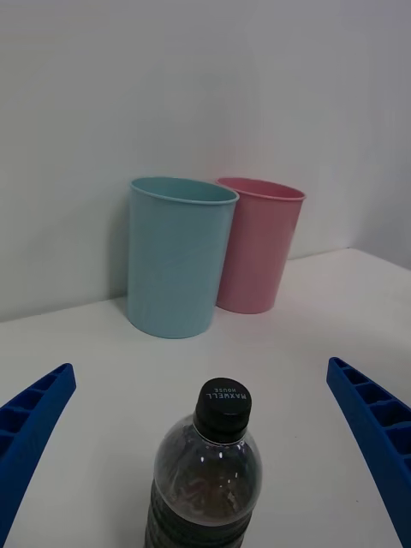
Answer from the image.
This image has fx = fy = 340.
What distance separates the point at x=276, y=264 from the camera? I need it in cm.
~60.5 cm

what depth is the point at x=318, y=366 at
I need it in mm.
~512 mm

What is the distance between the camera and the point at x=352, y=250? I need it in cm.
~107.6 cm

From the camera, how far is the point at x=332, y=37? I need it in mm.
~654 mm

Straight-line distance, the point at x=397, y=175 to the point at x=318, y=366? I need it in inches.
~32.2 in

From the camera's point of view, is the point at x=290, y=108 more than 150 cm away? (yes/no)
no

